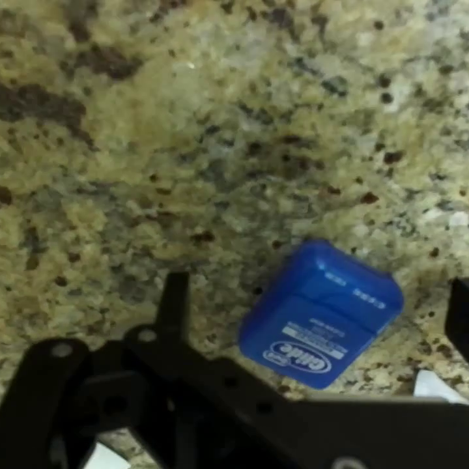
[request] I'd like the distance from the camera to the blue case.
[reply] 160 mm
[request] Is the blue case small enough across to fit a 80 mm opening?
[reply] Yes
[request] Give me the depth of the speckled granite sink counter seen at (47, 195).
[reply] 159 mm
